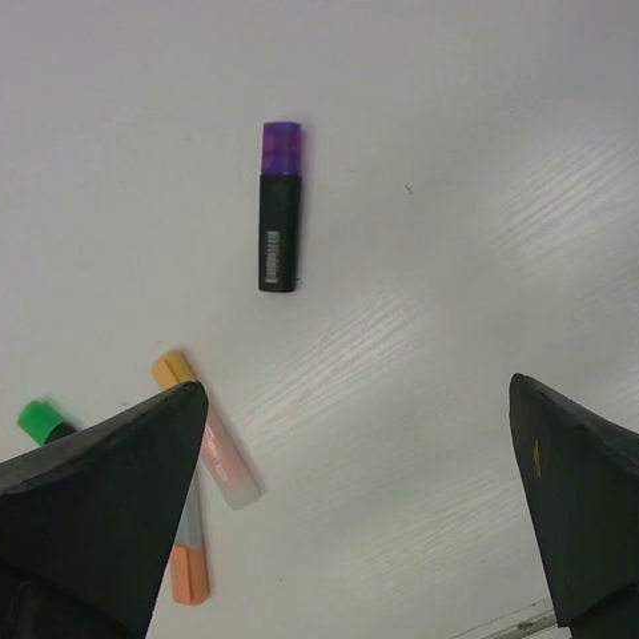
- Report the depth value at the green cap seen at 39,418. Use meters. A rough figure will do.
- 0.40 m
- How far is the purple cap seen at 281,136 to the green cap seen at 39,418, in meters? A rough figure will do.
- 0.29 m
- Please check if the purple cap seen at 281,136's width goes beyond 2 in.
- no
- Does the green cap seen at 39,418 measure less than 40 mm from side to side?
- yes
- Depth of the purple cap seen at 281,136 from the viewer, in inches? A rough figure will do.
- 13 in
